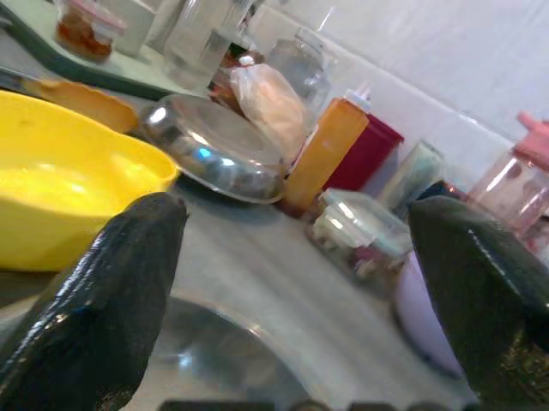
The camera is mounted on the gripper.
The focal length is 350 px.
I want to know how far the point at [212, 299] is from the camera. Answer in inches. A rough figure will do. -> The camera is 9in from the point at [212, 299].
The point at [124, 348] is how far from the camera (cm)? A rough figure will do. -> That's 6cm.
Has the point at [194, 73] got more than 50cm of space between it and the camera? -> Yes.
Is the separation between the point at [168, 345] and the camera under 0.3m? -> Yes.
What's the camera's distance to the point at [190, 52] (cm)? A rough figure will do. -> I'd say 59cm.
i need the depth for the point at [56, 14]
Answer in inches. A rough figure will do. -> Approximately 20in.
